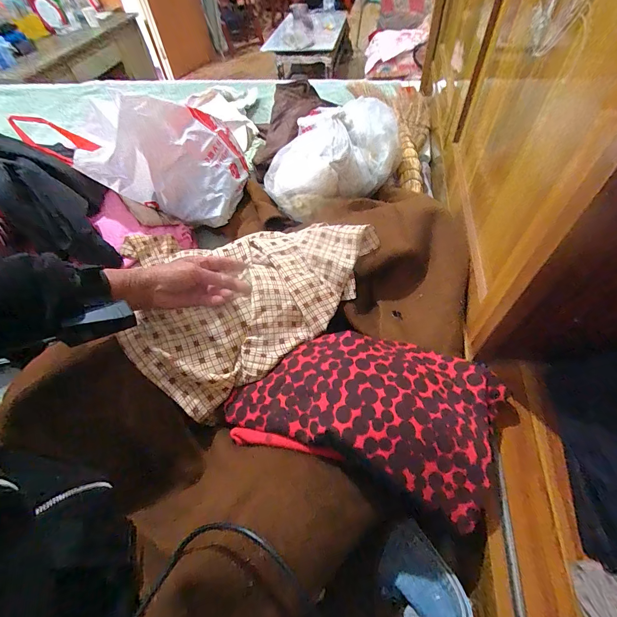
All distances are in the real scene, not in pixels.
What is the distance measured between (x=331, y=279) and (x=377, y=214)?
0.569 ft

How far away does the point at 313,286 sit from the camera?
526 mm

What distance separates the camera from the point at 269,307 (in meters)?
0.490

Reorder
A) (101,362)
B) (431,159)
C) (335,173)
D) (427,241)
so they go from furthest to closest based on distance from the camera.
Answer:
(431,159) > (335,173) > (427,241) > (101,362)

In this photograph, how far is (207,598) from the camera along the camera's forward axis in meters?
0.278

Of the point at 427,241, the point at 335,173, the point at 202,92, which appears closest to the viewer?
the point at 427,241

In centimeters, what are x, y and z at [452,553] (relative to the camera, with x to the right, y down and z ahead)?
(17.6, 29.9, 39.7)

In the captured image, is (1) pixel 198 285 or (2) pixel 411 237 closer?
(1) pixel 198 285

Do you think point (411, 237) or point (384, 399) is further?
point (411, 237)

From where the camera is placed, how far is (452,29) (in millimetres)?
1017

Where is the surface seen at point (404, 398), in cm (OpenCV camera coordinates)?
(11.2, 10.6, 38.2)

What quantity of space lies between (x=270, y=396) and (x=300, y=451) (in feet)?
0.275

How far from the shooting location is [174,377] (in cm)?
44.5

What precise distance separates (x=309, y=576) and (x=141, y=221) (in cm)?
70.5

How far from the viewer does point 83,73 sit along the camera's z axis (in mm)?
1417

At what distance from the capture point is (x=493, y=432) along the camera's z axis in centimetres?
39.6

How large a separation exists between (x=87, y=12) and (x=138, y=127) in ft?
6.071

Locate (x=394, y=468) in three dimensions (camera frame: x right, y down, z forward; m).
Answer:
(0.092, 0.172, 0.351)

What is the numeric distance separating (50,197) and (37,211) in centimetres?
3.8

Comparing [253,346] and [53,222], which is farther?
[53,222]

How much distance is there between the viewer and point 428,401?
38.4cm

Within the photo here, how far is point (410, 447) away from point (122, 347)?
0.379 metres

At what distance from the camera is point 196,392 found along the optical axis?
45.4cm
